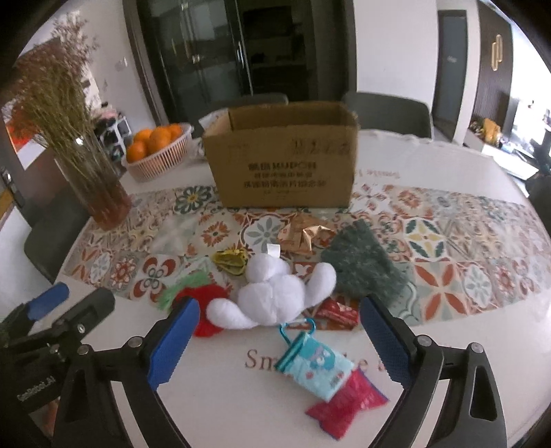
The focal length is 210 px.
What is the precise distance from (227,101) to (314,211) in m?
0.531

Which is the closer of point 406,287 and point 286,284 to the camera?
point 286,284

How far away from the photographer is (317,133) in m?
0.258

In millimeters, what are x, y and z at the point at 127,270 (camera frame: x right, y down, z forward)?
(-292, 63, 331)

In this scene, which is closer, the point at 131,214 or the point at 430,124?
the point at 131,214

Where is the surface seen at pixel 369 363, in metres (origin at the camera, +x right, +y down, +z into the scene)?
(0.107, 0.149, 0.203)

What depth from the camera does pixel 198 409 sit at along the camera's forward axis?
0.183 meters

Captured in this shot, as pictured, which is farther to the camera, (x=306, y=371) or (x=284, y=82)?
(x=284, y=82)

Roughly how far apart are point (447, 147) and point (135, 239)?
0.945 m

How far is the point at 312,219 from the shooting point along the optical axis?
334 mm

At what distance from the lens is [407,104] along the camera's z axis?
1.803ft

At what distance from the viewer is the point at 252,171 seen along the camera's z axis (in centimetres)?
32.0

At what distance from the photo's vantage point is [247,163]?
1.014 ft

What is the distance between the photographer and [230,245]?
0.340 metres

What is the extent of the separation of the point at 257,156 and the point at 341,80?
147.2 centimetres

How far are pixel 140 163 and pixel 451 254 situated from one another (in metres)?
0.744

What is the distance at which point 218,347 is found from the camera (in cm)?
23.7

